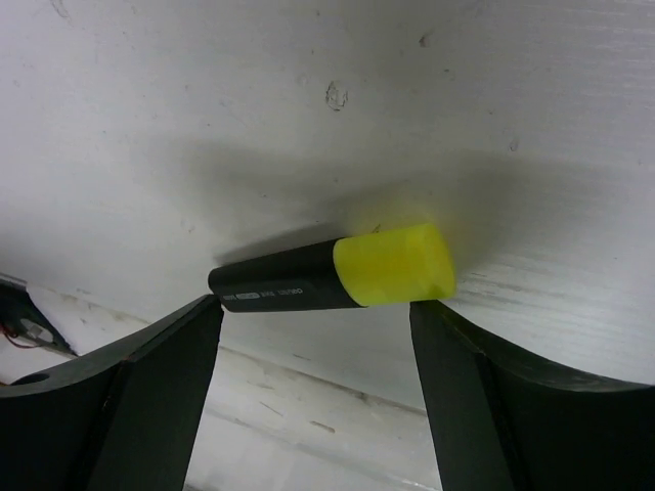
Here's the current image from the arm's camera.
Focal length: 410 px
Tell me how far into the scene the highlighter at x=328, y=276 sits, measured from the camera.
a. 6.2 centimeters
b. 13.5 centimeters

b.

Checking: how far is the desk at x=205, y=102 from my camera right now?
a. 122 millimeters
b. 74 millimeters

a.

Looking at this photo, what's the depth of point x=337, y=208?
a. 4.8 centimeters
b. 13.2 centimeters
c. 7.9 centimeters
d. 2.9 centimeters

b.

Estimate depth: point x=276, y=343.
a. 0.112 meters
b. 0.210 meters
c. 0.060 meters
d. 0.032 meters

b.

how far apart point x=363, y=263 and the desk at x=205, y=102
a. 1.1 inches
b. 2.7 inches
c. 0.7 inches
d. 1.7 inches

b.

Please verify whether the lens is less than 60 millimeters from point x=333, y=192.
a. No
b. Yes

a.

